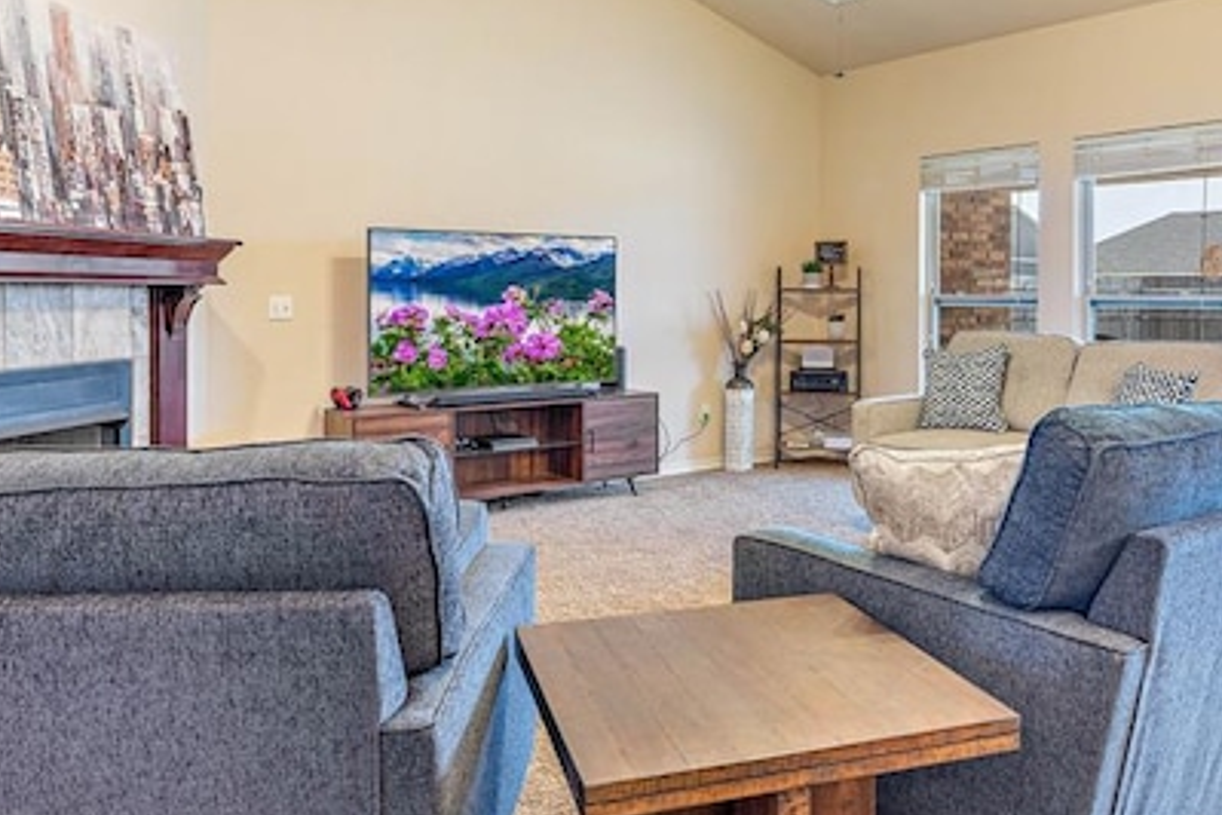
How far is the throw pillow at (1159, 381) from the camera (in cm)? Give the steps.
Opposite edges: (1116, 384), (1197, 384)
Real size ~ 35.2 cm
Apparent size = 1197 - 1116 = 81 px
Focal length ~ 1010 px
Depth = focal length * real size / apparent size = 1010 * 35.2 / 81 = 438.9 cm
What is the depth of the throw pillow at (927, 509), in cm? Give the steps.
Opposite edges: (850, 466), (1022, 466)
Real size ~ 33.1 cm
Apparent size = 1022 - 850 = 172 px
Depth = focal length * real size / apparent size = 1010 * 33.1 / 172 = 194.4 cm
